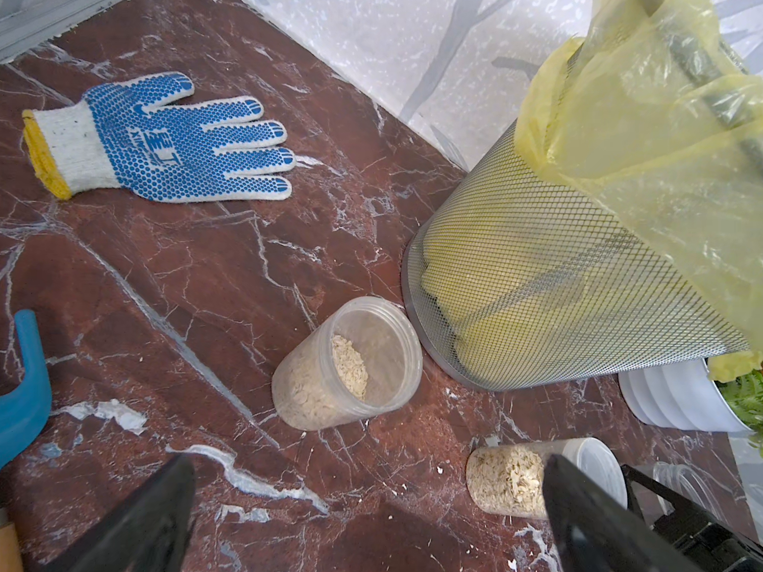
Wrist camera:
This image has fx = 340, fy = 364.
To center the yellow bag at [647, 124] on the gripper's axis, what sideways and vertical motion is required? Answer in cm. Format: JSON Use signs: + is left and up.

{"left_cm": -12.6, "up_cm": 7.7}

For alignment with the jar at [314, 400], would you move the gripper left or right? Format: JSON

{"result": "left"}

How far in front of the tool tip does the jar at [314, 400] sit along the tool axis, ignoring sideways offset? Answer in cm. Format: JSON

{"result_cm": 9.6}

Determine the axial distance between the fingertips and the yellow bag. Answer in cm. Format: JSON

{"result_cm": 10.8}

